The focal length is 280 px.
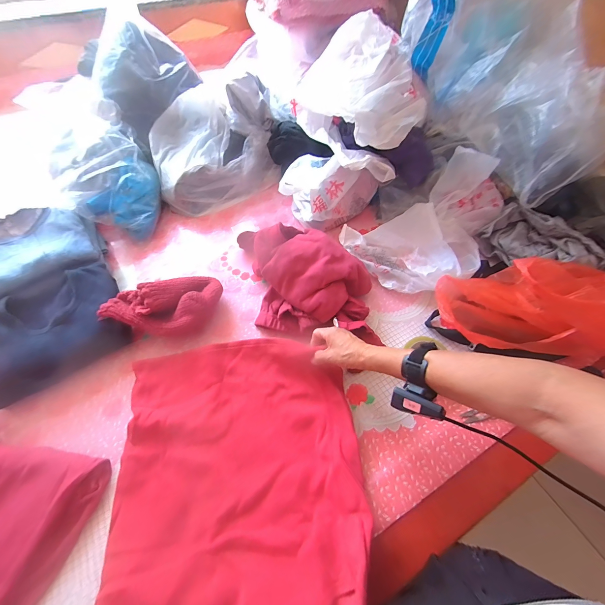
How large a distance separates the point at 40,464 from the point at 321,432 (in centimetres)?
49.0

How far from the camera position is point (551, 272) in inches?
21.27

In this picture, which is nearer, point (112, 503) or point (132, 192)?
point (112, 503)

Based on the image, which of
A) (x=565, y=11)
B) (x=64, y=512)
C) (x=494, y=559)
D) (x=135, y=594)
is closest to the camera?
(x=494, y=559)

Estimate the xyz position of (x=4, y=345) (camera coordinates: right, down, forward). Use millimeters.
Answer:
(-591, 84, 550)

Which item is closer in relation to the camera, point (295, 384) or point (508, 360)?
point (508, 360)

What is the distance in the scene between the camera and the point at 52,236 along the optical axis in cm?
66.9

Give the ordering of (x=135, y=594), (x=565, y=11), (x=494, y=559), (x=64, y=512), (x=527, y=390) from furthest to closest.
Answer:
(x=565, y=11)
(x=64, y=512)
(x=135, y=594)
(x=494, y=559)
(x=527, y=390)

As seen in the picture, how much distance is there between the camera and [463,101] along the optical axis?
70.7cm

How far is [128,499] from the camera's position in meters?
0.464

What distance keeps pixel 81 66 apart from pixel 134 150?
331 mm

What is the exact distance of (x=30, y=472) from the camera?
471 millimetres

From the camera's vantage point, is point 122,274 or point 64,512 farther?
point 122,274

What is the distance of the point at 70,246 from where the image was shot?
0.651 meters

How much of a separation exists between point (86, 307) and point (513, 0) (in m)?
1.129

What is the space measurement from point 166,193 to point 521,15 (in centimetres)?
96.2

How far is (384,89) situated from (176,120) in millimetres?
605

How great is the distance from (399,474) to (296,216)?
680 millimetres

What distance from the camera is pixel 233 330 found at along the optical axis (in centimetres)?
64.3

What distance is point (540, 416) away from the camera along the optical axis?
281 millimetres

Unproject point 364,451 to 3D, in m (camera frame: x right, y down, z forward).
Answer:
(0.115, 0.277, 0.516)

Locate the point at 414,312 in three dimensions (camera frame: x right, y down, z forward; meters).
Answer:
(0.273, 0.024, 0.675)

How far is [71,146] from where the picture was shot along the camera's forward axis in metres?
0.737
